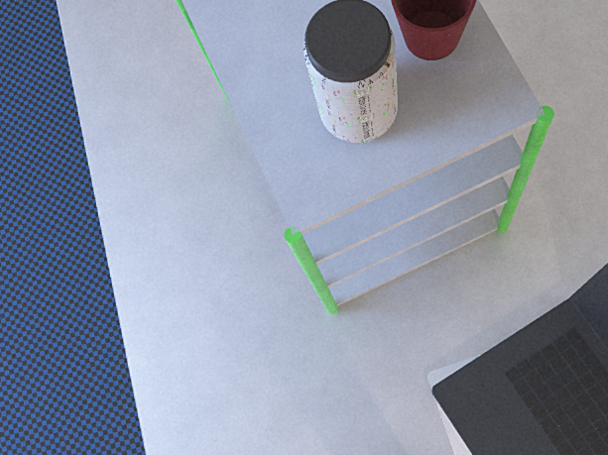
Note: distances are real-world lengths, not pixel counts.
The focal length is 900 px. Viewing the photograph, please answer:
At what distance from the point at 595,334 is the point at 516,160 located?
0.338 m

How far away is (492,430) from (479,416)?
2.4cm

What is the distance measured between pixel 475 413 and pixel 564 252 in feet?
0.830

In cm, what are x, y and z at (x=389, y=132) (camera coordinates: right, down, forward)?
(8.1, -9.0, 85.0)

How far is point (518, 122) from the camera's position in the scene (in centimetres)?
83.8

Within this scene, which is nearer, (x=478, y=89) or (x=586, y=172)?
(x=478, y=89)

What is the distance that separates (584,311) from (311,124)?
0.518 meters

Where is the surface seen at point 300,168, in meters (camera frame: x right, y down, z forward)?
(-0.004, -0.056, 0.852)

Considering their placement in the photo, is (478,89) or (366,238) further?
(366,238)

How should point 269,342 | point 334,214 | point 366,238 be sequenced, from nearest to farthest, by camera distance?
1. point 334,214
2. point 366,238
3. point 269,342

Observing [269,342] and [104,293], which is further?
[104,293]

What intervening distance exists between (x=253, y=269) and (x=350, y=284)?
142 mm

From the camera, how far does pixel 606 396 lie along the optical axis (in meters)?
1.162

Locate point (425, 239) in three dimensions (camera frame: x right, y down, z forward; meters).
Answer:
(0.148, 0.015, 1.101)

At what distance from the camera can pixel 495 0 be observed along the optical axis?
4.369ft

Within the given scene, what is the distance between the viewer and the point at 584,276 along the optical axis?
1216 mm

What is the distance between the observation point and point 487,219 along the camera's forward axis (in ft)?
4.057

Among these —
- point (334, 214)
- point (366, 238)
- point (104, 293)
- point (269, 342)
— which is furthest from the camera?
point (104, 293)

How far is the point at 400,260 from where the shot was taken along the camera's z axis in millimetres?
1237

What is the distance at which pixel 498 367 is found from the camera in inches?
46.73

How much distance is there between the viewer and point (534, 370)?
1.181 m

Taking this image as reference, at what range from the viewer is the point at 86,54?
4.560 ft

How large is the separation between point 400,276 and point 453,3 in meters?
0.487
